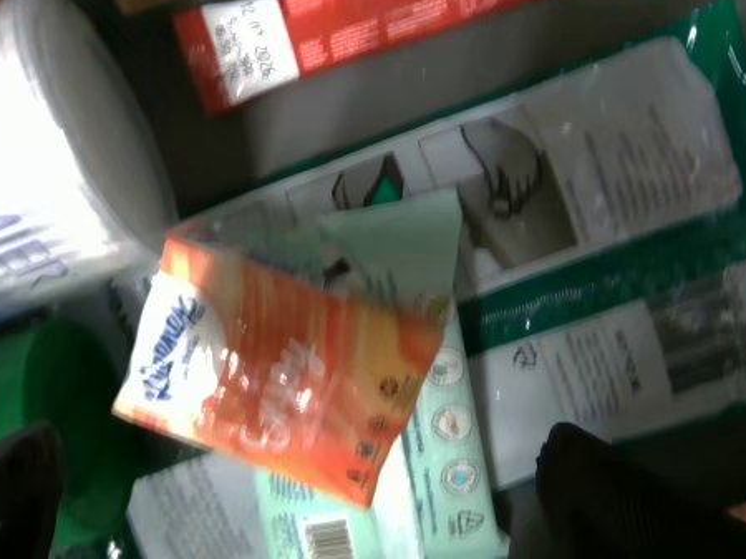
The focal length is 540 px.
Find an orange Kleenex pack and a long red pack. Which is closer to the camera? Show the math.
Orange Kleenex pack: pixel (277, 374), depth ≈ 13.3 cm
Long red pack: pixel (257, 42), depth ≈ 17.9 cm
Comparison: 13.3 < 17.9
Closer: orange Kleenex pack
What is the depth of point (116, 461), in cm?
17.2
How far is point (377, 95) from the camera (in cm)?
18.6
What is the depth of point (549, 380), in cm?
18.5
